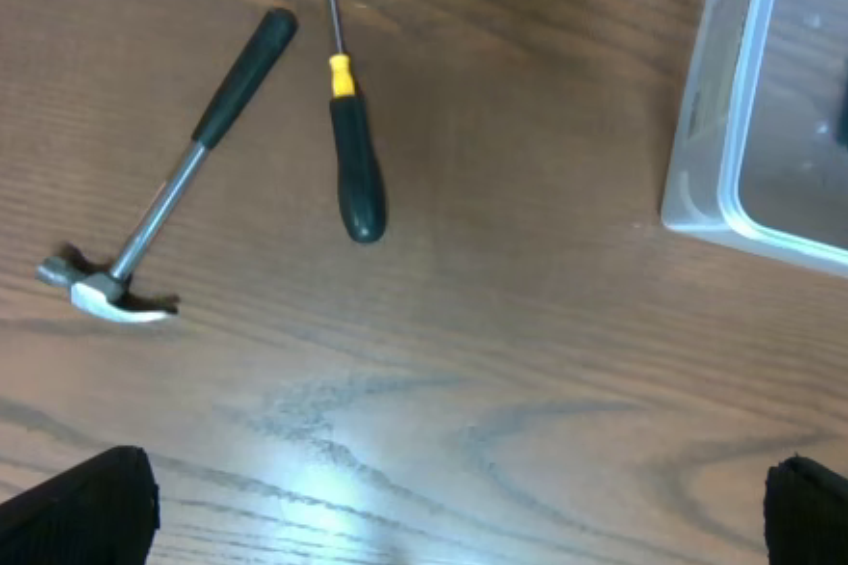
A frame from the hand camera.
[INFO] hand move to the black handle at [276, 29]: 9.9 cm to the left, then 3.9 cm up, then 27.9 cm forward
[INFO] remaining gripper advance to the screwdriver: 23.8 cm
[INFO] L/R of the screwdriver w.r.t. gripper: left
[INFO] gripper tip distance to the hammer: 28.6 cm
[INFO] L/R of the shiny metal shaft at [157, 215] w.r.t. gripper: left
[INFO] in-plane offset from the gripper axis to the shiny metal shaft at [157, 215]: 16.0 cm to the left, then 4.8 cm down
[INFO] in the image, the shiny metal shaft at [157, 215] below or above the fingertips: above
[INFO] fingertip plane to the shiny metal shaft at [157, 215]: 23.3 cm
